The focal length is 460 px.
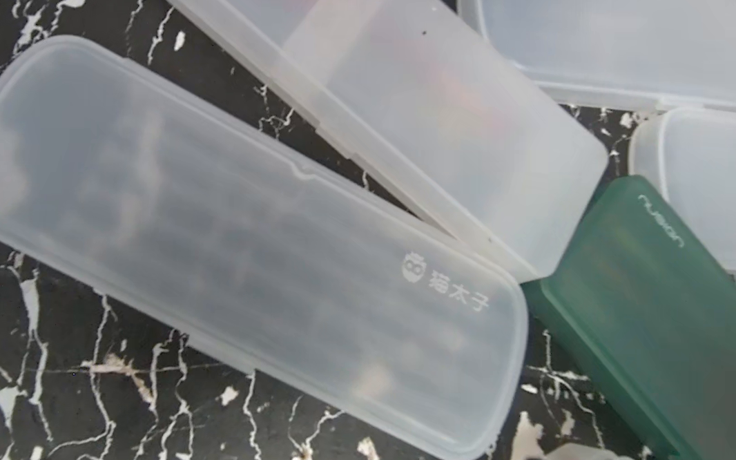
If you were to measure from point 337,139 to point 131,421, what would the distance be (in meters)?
0.128

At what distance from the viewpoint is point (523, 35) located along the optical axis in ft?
0.749

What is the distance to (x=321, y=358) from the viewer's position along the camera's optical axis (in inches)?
6.64

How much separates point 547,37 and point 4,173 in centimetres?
23.5

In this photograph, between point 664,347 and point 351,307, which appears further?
point 664,347

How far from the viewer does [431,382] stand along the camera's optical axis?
18.1cm

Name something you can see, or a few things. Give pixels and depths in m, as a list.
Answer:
- logo-marked frosted case [237,242]: 0.169 m

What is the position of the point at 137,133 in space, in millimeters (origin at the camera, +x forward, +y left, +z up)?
(158, 85, 33)

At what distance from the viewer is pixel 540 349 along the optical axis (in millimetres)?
221

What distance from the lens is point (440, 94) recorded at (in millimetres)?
195

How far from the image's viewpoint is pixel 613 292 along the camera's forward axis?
211 mm

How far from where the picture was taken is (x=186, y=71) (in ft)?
0.600

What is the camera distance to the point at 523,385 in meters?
0.215

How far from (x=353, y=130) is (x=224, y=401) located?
109 millimetres

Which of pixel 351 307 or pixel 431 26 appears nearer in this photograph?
pixel 351 307

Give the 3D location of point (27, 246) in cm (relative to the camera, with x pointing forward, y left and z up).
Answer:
(13.8, 11.3, -0.5)

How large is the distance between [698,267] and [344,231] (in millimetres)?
157
